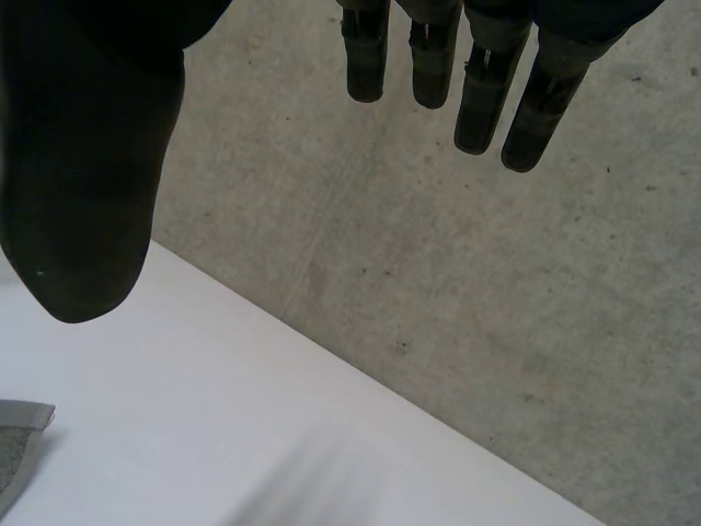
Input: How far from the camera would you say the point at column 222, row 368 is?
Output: 56.6 centimeters
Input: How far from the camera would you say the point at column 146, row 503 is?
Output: 36.0 centimeters
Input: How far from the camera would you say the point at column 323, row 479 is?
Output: 45.4 centimeters
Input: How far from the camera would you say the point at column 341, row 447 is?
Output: 51.4 centimeters
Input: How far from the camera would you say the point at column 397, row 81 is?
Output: 66.7 centimeters
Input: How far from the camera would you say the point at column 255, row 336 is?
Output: 67.3 centimeters
